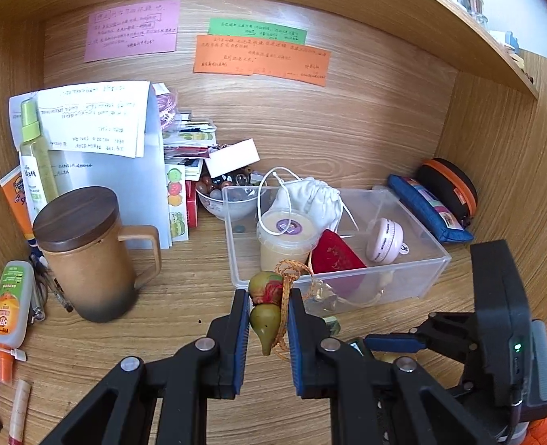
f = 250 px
<question>How far away from the viewer does the black-orange case at (x=448, y=186) sit (cm)? Digits only.</question>
<answer>39.1</answer>
<question>Estimate how far from the lens the lidded brown mug at (x=87, y=256) is. (in cm) Digits only.</question>
<answer>15.5</answer>
<question>Tell me if the blue pouch at (x=427, y=207) is nearer to the camera than 90 centimeters. Reply YES or NO.</question>
<answer>YES</answer>
<question>How much distance separates the camera from the spot at pixel (x=394, y=73) (cm)? Digits only.</question>
<answer>36.3</answer>
